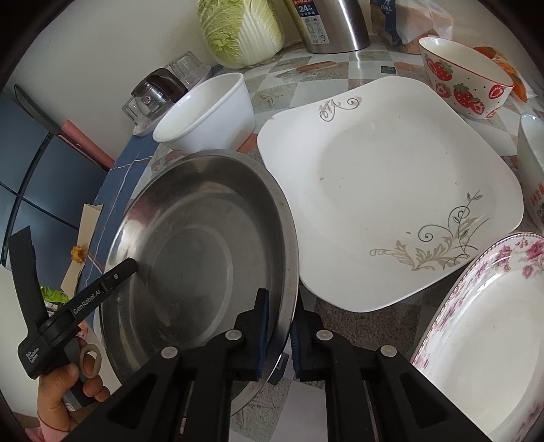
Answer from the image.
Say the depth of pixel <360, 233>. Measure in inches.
4.7 in.

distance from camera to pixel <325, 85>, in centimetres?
19.6 cm.

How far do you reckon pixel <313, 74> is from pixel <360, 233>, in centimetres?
23.8 cm.

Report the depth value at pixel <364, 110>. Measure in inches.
5.7 in.

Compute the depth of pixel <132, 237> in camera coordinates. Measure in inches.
8.0 in.

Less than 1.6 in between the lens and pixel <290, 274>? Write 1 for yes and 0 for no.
0

